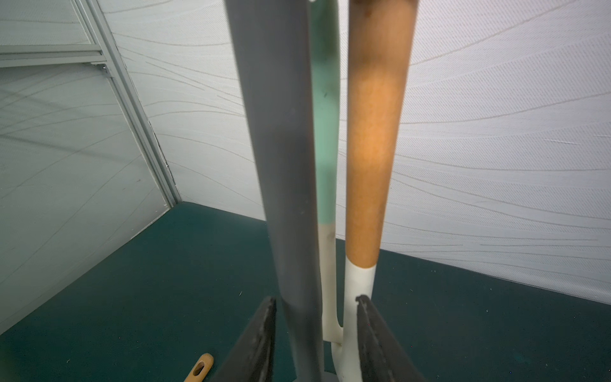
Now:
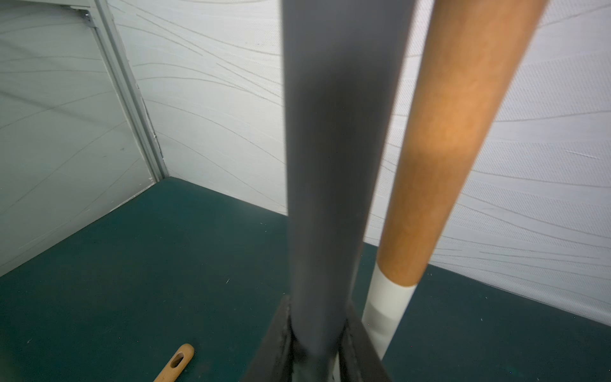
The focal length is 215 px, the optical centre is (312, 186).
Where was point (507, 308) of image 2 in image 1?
[513, 298]
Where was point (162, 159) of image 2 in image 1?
[175, 186]
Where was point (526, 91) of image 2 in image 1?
[497, 89]
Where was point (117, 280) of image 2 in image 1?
[141, 301]
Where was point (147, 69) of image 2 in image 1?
[157, 107]
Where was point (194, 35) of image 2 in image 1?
[196, 73]
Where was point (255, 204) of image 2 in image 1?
[262, 219]
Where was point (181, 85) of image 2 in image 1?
[188, 118]
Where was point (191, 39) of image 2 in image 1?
[194, 77]
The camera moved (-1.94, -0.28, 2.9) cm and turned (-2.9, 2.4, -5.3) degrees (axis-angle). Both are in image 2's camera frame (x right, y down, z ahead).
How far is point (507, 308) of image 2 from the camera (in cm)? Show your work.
In image 1: (513, 298)
Lens distortion: small, but non-square pixels can throw off triangulation
Depth by eye ≈ 39.1 cm
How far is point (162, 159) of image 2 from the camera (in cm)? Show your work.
In image 1: (175, 186)
Lens distortion: small
Corrected for the turn = (175, 186) rotated by (2.9, -2.4, 5.3) degrees = (163, 161)
Disparity in y = 161 - 159 = 2 px, too small to triangulate
Depth by eye ≈ 62.6 cm
